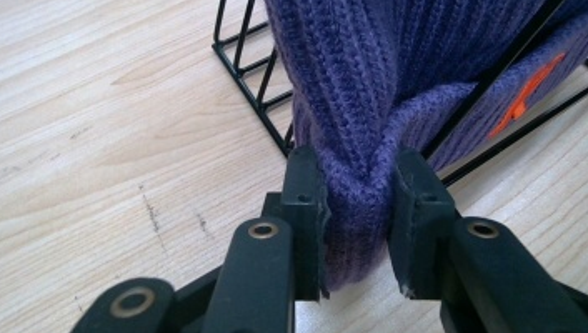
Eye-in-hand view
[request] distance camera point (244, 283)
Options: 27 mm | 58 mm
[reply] 58 mm
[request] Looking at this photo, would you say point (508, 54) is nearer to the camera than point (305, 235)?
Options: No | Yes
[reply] No
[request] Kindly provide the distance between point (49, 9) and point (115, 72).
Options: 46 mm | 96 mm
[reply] 96 mm
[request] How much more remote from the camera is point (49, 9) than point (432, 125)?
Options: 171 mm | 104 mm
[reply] 171 mm
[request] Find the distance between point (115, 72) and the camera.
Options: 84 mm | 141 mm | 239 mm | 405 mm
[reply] 239 mm
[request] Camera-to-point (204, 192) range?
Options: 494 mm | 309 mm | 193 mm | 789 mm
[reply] 193 mm
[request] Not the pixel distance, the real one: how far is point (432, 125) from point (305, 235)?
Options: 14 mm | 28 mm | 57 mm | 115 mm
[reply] 57 mm
